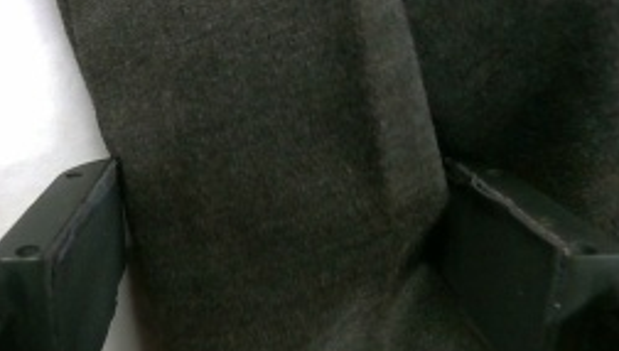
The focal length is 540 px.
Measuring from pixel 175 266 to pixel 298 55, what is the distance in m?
0.05

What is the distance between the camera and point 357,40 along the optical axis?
10.1 centimetres

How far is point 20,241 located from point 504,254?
0.07 metres

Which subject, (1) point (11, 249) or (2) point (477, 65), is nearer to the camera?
(1) point (11, 249)

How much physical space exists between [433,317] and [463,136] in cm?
4.3

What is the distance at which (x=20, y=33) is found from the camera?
113 mm

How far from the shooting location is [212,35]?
0.10 metres

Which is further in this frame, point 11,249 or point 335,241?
point 335,241

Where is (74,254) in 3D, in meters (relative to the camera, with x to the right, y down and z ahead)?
(-0.035, 0.012, 0.076)

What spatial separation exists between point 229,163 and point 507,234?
49 millimetres

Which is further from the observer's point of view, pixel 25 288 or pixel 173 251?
pixel 173 251

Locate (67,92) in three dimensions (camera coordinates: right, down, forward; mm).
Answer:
(-47, -16, 97)

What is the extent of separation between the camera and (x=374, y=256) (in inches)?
4.28

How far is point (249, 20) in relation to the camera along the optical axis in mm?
95

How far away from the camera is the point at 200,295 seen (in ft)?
0.35

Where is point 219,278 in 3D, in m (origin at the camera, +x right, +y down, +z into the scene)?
(-0.018, 0.020, 0.105)

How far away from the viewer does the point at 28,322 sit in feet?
0.23

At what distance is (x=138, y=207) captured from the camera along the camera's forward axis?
0.10 m

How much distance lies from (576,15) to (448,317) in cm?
7.4

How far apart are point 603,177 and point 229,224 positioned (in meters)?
0.09

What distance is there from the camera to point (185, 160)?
10.1 centimetres
